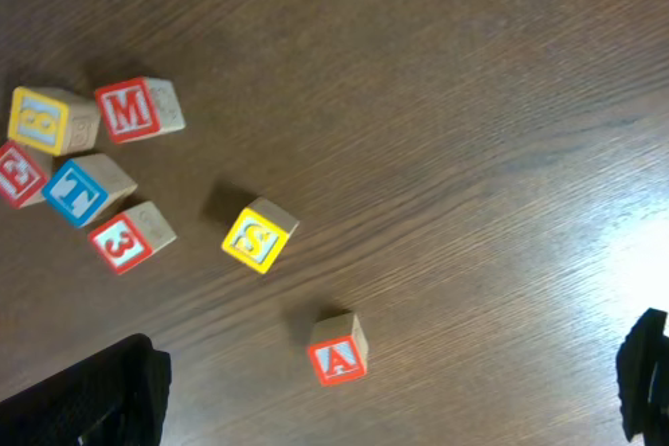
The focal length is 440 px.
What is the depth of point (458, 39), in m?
0.256
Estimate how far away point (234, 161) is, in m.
0.276
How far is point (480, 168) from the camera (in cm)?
27.3
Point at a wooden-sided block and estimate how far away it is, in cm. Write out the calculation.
Pixel: (265, 225)
Edges: (242, 260), (277, 206)
Apparent size = √((277 - 242)² + (260 - 206)²) = 64 px
True size ≈ 3.9 cm
Depth = focal length × true size / apparent size = 440 × 3.9 / 64 = 26.8 cm
